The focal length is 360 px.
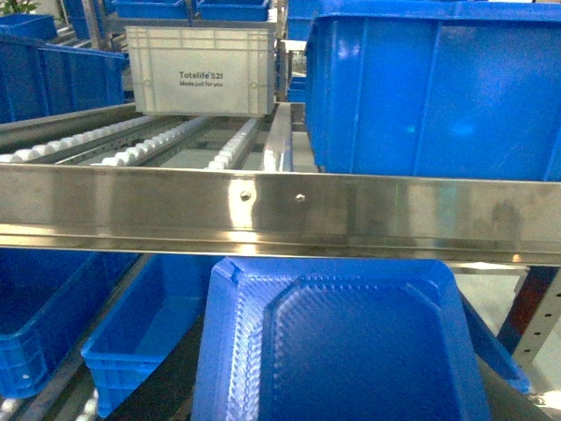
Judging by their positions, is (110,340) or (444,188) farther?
(110,340)

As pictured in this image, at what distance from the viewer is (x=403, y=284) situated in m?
0.068

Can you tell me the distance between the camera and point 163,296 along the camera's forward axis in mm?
1017

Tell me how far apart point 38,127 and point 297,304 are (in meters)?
0.785

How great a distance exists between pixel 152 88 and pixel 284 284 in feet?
3.347

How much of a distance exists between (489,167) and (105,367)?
68.1 centimetres

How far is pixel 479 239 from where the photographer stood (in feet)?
1.245

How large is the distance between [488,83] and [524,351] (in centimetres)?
62.9

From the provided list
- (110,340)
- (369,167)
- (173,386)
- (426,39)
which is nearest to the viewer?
(173,386)

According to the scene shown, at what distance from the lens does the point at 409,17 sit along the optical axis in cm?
30.1

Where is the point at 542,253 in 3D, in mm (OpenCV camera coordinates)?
(281, 37, 388)

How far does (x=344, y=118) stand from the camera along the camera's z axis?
1.131ft

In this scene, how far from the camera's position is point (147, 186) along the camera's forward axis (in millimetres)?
357

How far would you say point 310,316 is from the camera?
2.71 inches

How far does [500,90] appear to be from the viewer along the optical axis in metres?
0.329

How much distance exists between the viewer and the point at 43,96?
2.511 feet

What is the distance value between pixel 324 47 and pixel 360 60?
0.042 metres

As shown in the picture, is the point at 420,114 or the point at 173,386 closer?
the point at 173,386

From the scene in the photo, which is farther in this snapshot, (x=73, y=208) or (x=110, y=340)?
(x=110, y=340)

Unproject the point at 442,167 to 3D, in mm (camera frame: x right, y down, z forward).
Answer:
(158, -54, 361)

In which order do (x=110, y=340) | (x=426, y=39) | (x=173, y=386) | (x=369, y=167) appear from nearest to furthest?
(x=173, y=386) → (x=426, y=39) → (x=369, y=167) → (x=110, y=340)

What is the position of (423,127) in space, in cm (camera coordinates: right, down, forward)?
(13.2, -9.0, 34.2)

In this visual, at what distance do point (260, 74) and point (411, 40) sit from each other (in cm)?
68.4
